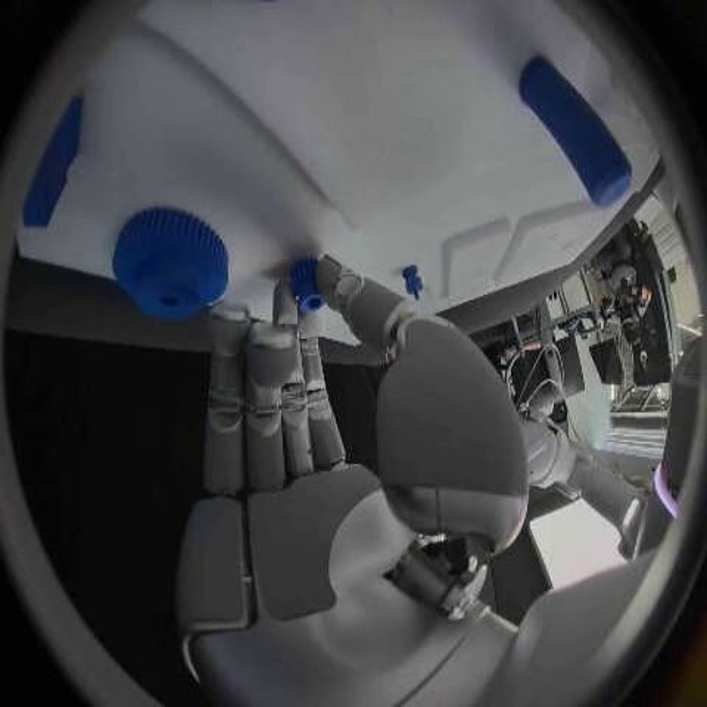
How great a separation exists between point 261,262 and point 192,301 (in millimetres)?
43

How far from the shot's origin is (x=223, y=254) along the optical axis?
8.1 centimetres

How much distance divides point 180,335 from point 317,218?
0.178m

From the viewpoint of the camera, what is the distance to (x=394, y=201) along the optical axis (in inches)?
3.36

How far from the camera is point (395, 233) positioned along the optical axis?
10.9cm

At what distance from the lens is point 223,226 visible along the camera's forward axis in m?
0.074

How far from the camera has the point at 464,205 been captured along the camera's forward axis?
3.55 inches

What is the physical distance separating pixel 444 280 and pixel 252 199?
0.581ft

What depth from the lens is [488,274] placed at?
17.4 cm

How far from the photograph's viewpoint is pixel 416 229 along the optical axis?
107 millimetres

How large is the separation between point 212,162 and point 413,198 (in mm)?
88

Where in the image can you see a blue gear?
(170, 261)

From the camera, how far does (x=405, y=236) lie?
0.113 m

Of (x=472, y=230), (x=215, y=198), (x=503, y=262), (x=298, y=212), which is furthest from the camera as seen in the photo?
(x=503, y=262)

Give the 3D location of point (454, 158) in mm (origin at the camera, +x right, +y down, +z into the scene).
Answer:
(45, -65, 61)

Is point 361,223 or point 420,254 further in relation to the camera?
point 420,254

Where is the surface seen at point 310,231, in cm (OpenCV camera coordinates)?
(-2.0, -5.0, 9.5)

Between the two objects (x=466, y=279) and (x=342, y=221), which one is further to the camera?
(x=466, y=279)
